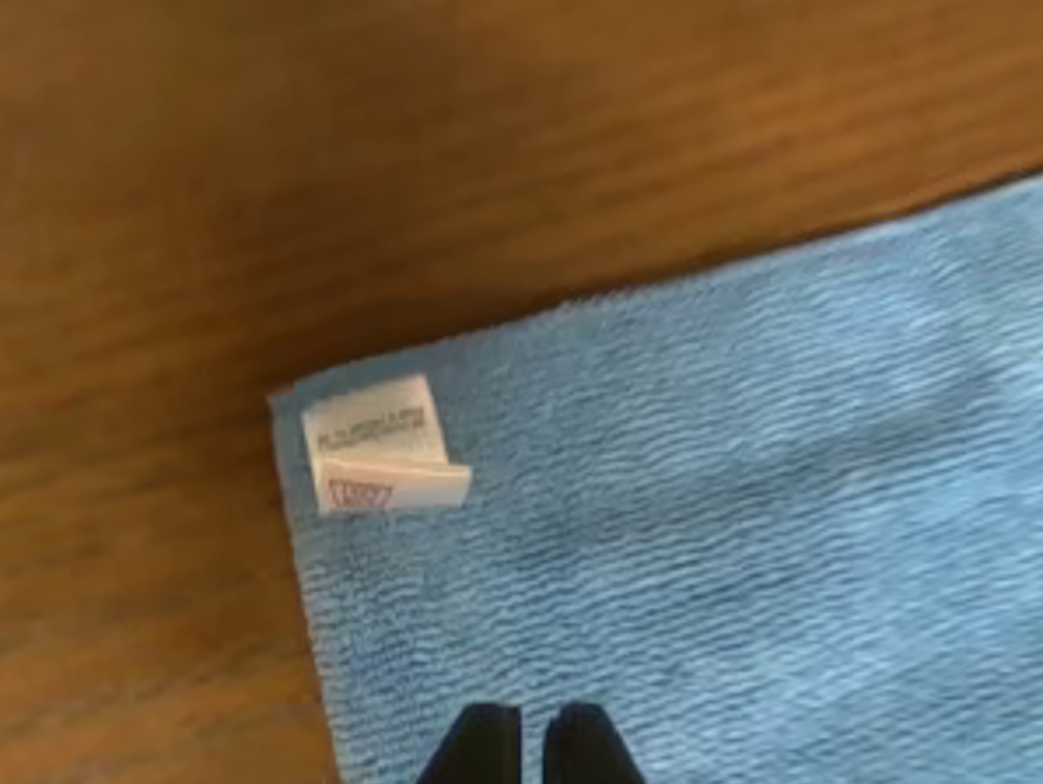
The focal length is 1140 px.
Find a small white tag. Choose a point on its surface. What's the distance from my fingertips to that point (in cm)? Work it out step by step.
Where the fingertips would meet: at (515, 758), depth ≈ 9.5 cm
Small white tag: at (383, 463), depth ≈ 17.2 cm
Ahead = object depth - fingertip depth = 17.2 - 9.5 = 7.7 cm
Right of the fingertips ≈ -2.1 cm
Down from the fingertips ≈ -1.7 cm
Total distance = sqrt(ahead^2 + right^2 + down^2) = sqrt(7.7^2 + (-2.1)^2 + (-1.7)^2) = 8.2 cm
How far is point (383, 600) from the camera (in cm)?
17.9
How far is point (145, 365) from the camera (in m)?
0.19
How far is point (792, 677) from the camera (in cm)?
18.9
